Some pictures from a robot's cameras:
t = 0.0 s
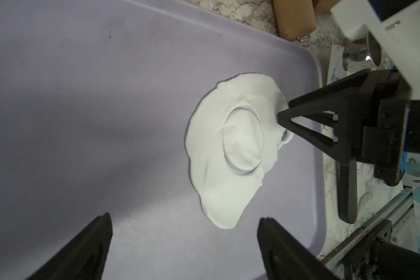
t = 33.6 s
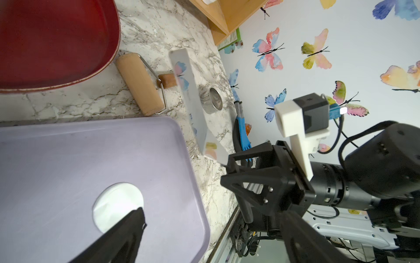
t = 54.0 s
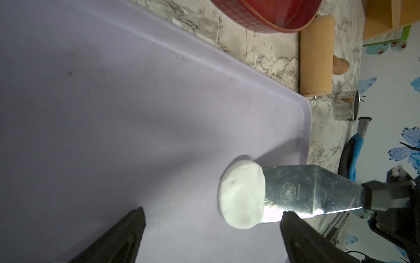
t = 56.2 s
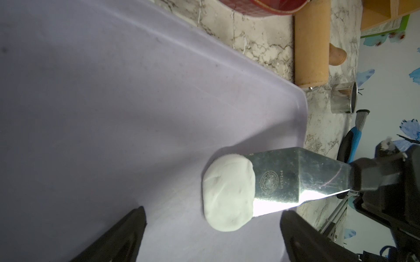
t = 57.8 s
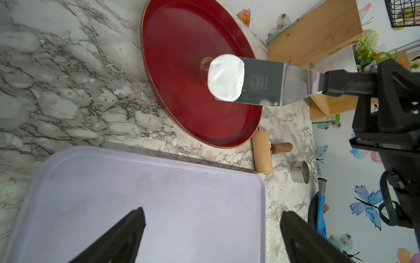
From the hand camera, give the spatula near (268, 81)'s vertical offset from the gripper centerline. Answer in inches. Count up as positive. 2.3
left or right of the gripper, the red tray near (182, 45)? left
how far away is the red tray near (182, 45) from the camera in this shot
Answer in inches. 10.8
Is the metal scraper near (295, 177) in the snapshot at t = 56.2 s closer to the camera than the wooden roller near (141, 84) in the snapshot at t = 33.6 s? yes
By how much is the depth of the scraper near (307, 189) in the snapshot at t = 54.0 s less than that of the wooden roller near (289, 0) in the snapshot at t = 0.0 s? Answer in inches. 1.9
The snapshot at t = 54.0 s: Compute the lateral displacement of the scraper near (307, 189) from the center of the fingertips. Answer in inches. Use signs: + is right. 4.2
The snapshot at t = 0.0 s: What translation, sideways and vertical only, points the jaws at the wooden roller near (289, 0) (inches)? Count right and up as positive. [5.1, 4.7]
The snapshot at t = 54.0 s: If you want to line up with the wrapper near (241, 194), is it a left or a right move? right
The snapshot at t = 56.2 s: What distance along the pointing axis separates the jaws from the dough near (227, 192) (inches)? 1.1
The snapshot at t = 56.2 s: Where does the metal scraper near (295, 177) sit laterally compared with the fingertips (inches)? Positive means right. 3.1
